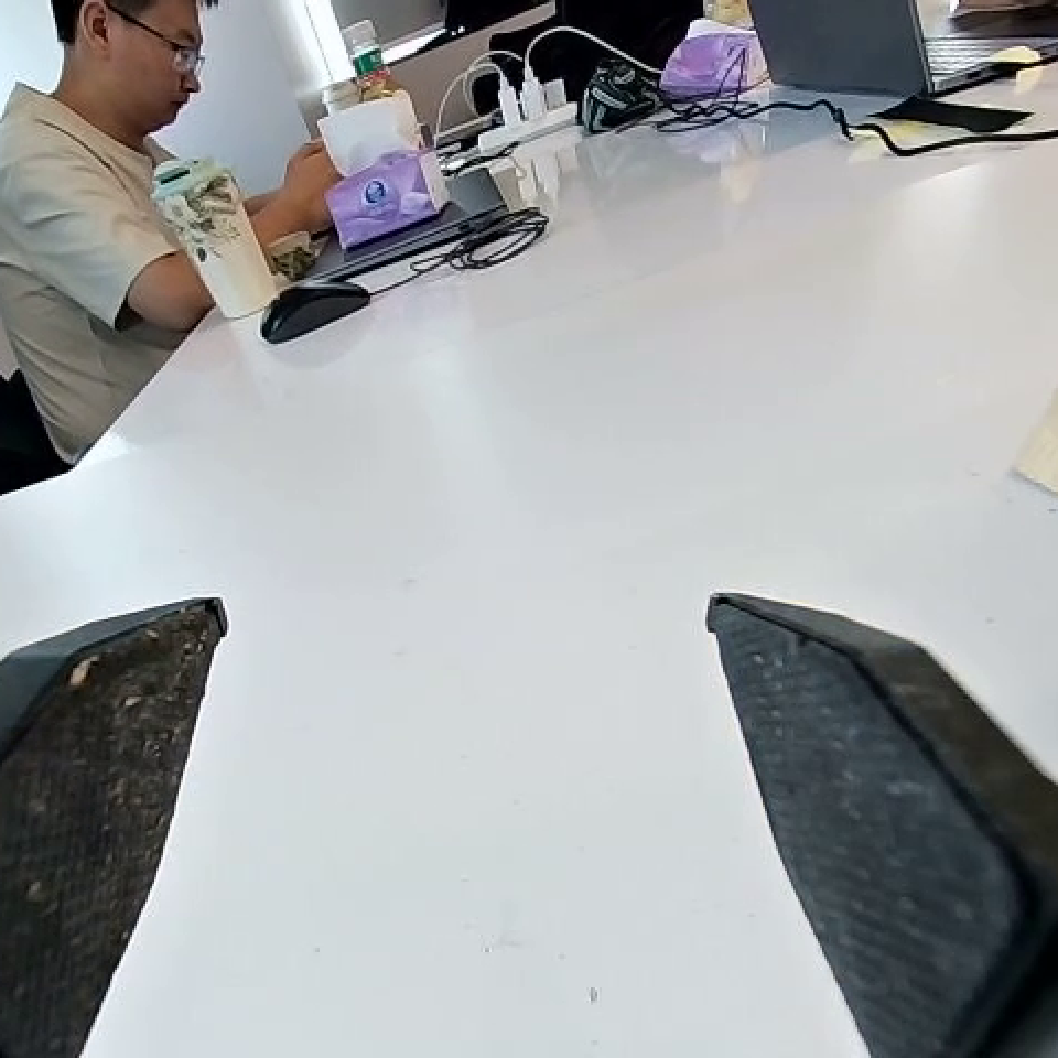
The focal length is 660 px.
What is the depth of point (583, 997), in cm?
13.3
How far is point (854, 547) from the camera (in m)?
0.202
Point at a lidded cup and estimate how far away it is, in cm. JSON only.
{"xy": [210, 232], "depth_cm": 68.9}
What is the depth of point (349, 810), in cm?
18.7
